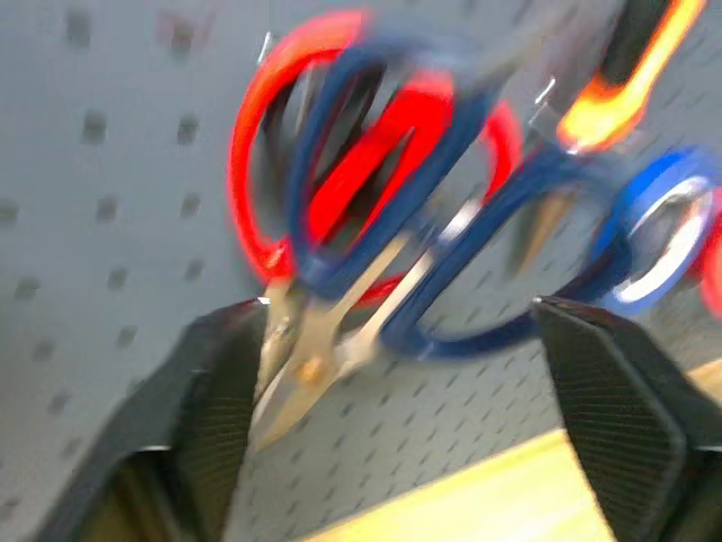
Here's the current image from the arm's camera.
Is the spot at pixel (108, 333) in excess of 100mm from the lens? Yep.
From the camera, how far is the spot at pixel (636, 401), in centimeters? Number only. 6.6
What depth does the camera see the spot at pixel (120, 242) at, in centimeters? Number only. 13.5
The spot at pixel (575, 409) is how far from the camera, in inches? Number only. 3.3
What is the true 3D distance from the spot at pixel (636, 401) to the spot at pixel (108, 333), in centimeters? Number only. 15.0
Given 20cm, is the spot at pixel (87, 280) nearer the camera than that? Yep.
